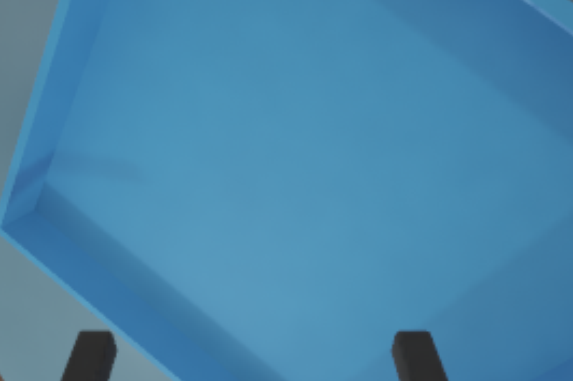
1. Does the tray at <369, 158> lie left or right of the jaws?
That's right.
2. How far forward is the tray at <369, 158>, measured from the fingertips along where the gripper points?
Around 6.3 centimetres forward.
